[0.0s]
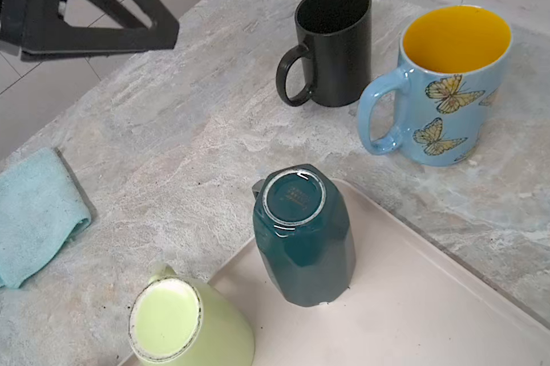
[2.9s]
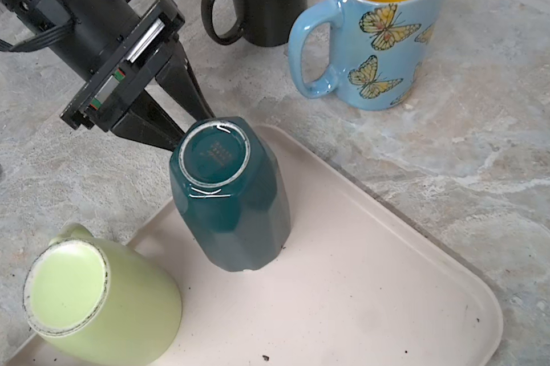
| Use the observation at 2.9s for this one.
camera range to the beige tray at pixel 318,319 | 305 mm. |
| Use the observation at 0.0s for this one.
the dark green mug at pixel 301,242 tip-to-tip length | 122 mm. |
